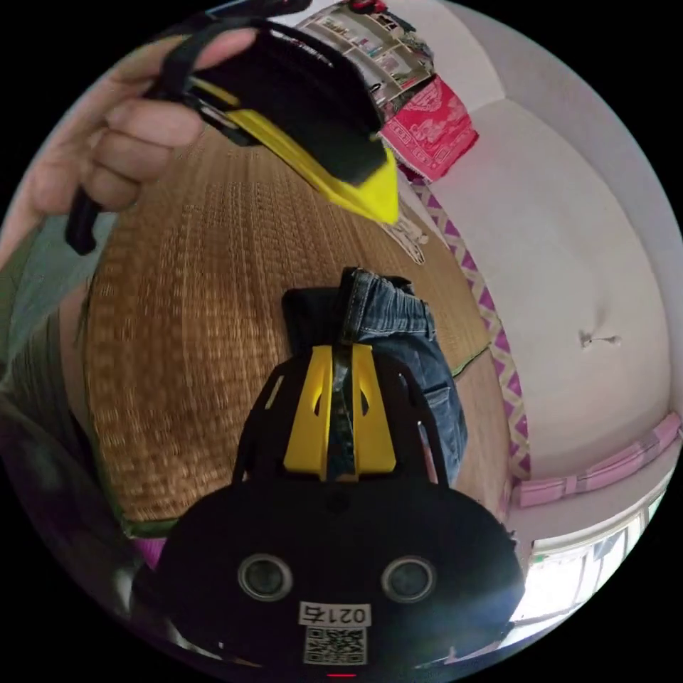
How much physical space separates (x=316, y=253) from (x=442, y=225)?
8.511ft

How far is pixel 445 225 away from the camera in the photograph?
211.4 centimetres

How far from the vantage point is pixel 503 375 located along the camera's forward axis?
181.7 centimetres

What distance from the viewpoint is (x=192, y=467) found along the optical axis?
0.491 feet

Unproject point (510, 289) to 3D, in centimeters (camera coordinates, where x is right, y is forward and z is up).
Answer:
(181.9, 171.3, 63.7)

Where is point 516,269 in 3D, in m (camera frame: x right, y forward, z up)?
(1.894, 1.629, 0.866)

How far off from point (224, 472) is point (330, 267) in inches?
15.17

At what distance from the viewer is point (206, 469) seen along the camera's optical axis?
15.6 cm

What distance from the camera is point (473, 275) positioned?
1978 mm

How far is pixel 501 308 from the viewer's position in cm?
180.7

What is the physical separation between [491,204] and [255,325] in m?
2.919

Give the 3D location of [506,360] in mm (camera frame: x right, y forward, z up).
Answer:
(1774, 1795, -136)

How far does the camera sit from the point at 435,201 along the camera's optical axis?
7.025 feet

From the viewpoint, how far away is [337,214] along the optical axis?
48.5 cm

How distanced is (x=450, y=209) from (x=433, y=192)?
39.3cm

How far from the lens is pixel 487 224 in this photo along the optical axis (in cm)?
176.1
